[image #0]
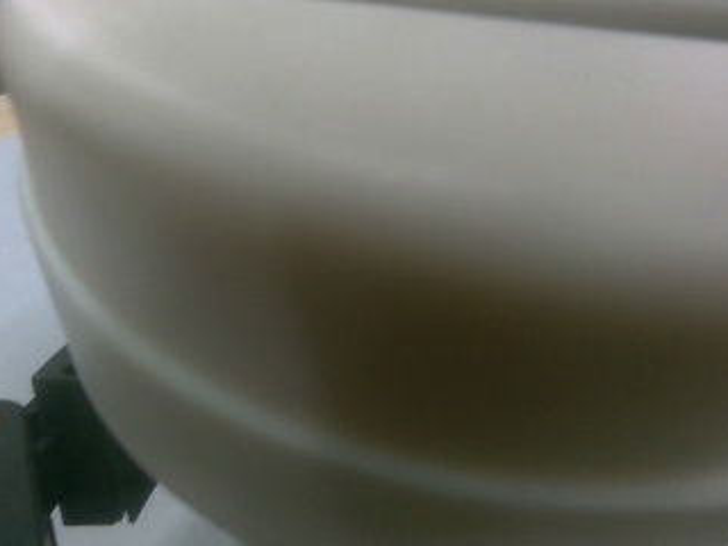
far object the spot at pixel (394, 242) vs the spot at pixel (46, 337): the spot at pixel (46, 337)
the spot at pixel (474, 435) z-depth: 6 cm
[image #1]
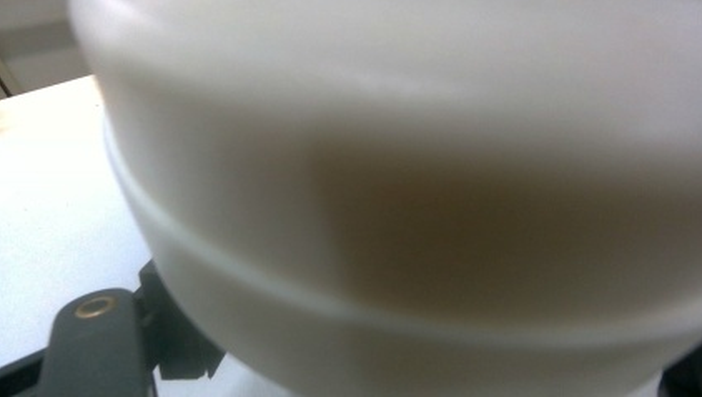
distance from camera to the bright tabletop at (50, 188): 18 cm
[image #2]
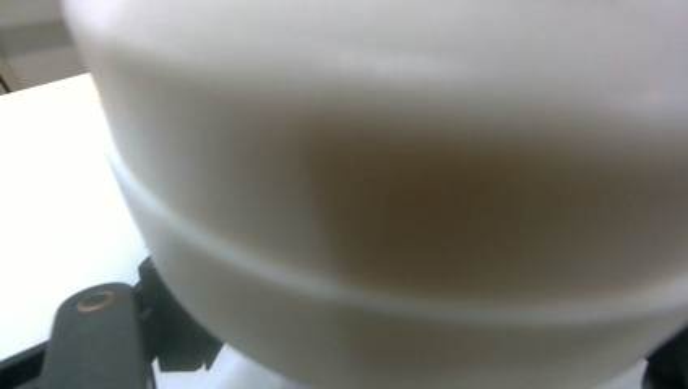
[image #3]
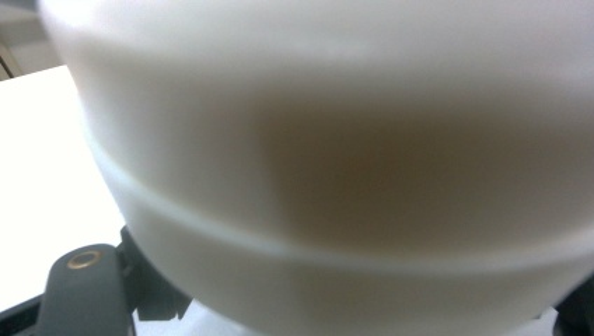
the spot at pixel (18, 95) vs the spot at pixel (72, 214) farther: the spot at pixel (18, 95)
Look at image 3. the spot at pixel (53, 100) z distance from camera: 24 cm
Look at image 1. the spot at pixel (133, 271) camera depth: 15 cm
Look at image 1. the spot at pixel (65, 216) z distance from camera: 17 cm
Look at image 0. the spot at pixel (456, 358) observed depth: 6 cm
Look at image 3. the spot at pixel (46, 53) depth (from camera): 110 cm
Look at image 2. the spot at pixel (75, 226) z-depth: 16 cm
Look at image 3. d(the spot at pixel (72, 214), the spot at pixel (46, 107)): 14 cm
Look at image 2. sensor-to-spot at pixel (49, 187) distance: 18 cm
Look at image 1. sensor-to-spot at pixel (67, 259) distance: 15 cm
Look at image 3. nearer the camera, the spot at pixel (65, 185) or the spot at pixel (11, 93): the spot at pixel (65, 185)
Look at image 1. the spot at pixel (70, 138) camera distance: 21 cm
